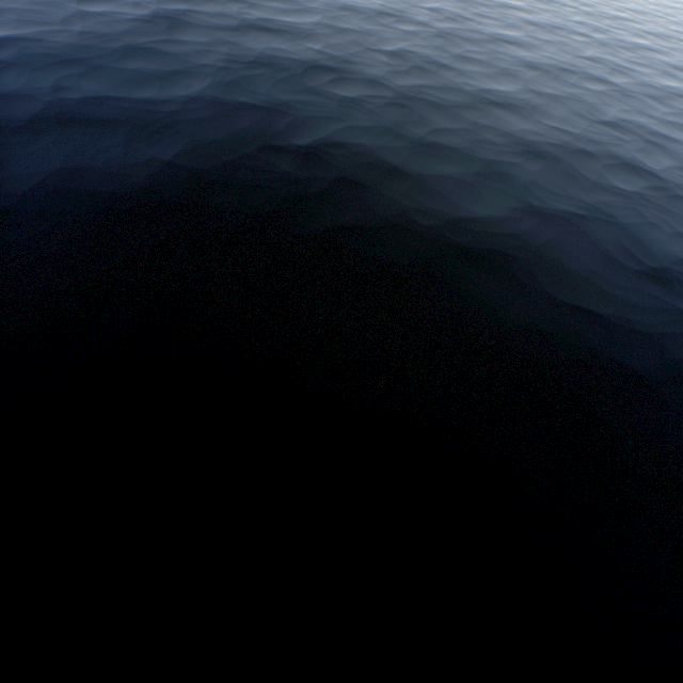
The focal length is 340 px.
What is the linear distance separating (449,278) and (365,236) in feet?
13.7

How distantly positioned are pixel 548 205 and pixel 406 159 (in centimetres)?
859

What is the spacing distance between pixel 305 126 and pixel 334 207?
304 inches

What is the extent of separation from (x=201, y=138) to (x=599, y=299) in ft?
69.1

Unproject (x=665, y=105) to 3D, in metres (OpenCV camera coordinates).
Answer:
(33.17, -24.20, 34.97)

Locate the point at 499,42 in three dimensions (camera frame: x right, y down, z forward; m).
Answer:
(17.84, -33.69, 38.44)

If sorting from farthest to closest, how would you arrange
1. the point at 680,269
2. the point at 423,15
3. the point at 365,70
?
the point at 423,15 → the point at 365,70 → the point at 680,269

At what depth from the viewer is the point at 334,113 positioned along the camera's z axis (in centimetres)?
2184

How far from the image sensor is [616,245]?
1839 centimetres

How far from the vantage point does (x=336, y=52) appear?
2808 cm

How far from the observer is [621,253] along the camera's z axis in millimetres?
18062

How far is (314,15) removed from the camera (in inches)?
1297

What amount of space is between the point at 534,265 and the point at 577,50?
45768 millimetres

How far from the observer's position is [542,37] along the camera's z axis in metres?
42.9

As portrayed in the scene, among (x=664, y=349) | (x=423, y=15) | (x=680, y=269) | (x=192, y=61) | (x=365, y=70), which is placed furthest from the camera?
(x=423, y=15)

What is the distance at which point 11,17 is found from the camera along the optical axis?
2216 centimetres

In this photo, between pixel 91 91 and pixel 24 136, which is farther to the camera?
pixel 91 91

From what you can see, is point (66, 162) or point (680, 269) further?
point (680, 269)

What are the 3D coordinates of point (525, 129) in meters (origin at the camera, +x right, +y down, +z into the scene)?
(13.69, -15.75, 25.39)

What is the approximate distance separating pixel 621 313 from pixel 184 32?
112ft

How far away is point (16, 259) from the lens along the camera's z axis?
463 inches

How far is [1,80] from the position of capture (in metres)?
17.9
